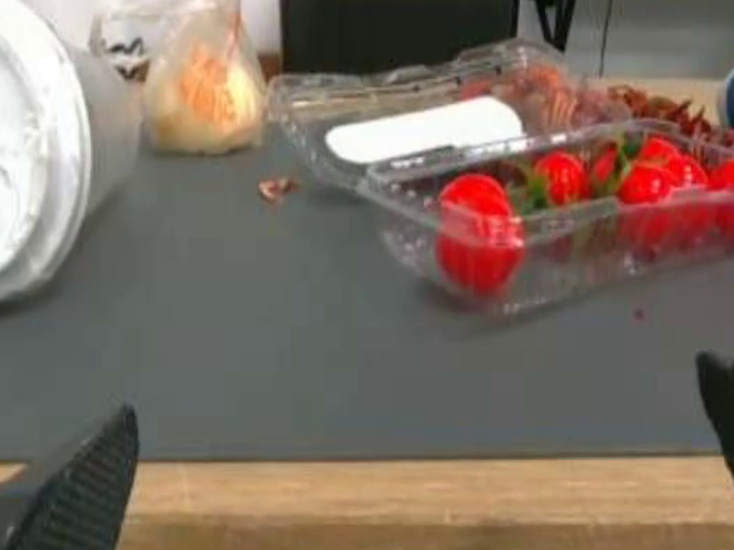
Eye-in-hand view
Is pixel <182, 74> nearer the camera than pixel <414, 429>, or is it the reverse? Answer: pixel <414, 429>
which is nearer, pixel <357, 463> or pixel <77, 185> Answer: pixel <357, 463>
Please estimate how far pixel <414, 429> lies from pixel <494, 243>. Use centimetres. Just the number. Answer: 6.7
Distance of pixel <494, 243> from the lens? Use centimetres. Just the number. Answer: 23.9
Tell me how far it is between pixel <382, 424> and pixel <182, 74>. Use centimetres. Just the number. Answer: 30.6
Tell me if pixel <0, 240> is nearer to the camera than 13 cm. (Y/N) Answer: N
